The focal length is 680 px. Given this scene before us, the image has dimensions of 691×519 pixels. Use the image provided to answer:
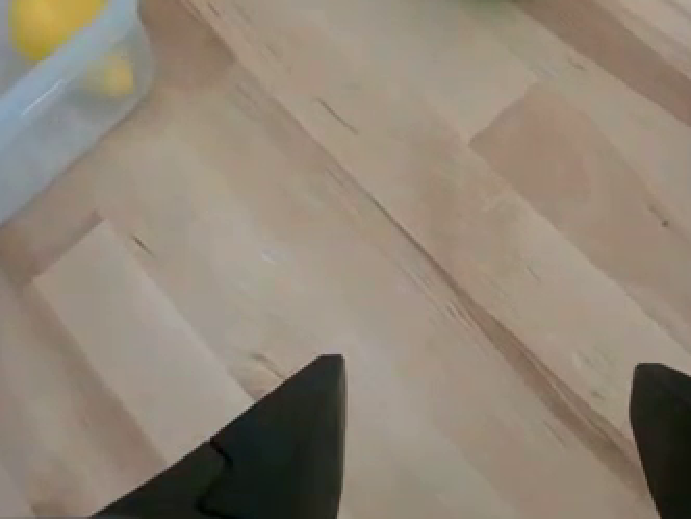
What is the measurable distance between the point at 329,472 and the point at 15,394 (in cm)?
24.5

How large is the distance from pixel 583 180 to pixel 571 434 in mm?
107

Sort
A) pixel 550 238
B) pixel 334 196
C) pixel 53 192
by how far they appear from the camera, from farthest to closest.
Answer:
pixel 53 192 > pixel 334 196 > pixel 550 238

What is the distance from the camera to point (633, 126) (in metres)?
0.286

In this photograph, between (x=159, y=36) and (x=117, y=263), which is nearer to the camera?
(x=117, y=263)

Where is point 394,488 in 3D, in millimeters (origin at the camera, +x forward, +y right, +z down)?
(259, 19, 88)

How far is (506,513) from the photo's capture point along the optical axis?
25.0cm

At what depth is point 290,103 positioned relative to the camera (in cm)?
31.4

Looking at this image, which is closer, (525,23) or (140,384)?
(140,384)

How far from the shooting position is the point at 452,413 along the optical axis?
264 mm

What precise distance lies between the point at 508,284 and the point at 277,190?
0.355ft

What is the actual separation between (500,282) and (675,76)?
12.4cm

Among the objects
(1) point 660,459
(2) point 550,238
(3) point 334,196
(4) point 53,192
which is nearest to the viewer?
(1) point 660,459

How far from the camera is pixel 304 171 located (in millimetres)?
303

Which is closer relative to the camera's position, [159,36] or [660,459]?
[660,459]

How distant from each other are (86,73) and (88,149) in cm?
6.6

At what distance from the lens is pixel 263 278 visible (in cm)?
29.2

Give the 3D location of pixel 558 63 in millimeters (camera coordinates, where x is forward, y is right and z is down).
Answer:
(300, 97, -89)

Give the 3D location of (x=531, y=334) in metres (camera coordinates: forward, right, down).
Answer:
(0.267, 0.075, 0.030)

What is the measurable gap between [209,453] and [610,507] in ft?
0.713

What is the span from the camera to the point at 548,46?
11.93 inches

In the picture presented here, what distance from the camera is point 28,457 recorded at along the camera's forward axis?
0.940 feet

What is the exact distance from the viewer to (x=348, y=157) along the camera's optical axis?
0.302 meters
